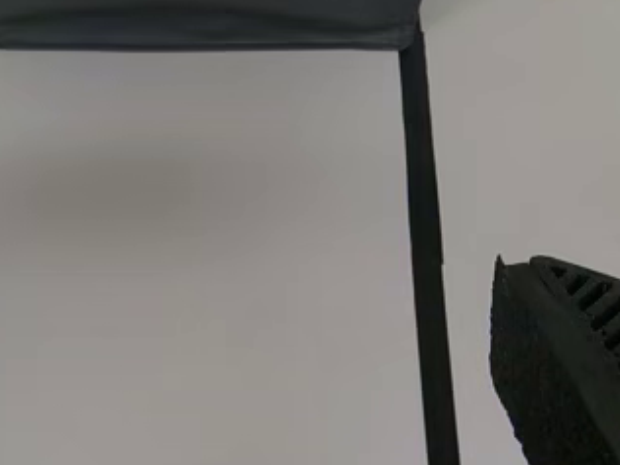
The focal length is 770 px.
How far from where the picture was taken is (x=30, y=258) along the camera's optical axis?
1.501 ft

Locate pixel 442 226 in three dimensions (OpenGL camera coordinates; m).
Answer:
(0.083, 0.004, -0.486)

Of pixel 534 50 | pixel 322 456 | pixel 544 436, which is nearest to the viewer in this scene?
pixel 544 436

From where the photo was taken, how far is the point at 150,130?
50.0 cm

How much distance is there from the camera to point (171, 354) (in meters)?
0.439

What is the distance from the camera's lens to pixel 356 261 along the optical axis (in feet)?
1.548

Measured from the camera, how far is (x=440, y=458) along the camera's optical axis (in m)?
0.426

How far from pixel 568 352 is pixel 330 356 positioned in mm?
359

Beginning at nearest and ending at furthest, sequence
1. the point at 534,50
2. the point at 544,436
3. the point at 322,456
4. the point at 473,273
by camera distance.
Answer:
the point at 544,436 < the point at 322,456 < the point at 473,273 < the point at 534,50

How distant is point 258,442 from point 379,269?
0.414 feet

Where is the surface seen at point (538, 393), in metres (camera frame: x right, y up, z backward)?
(0.029, -0.020, -0.098)

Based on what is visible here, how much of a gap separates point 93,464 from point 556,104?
375 mm

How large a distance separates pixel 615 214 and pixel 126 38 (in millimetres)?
341

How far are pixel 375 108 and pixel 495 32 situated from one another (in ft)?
0.370

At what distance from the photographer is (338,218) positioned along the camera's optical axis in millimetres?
483

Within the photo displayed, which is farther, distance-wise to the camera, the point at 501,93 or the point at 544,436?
the point at 501,93

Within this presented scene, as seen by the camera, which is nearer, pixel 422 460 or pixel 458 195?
pixel 422 460

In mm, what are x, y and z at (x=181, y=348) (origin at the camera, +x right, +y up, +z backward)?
(-74, -66, -441)

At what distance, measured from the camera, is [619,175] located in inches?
20.14

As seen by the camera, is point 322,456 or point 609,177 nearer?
point 322,456

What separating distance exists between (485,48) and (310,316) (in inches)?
9.34

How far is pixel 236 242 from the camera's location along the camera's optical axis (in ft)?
1.546

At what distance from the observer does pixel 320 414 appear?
431 mm
